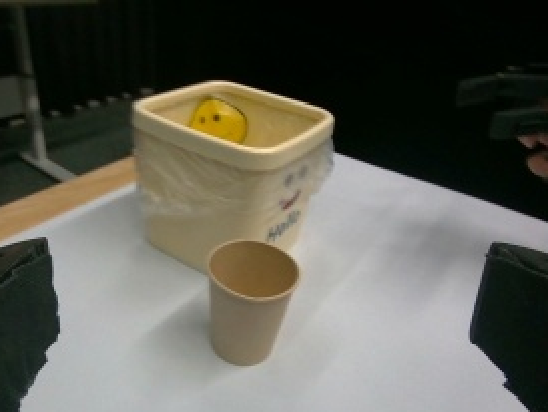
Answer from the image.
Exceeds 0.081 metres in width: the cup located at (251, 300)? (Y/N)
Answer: N
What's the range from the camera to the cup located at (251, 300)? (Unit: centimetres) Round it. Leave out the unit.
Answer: 30
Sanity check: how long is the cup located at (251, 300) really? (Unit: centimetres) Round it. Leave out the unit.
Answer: 10
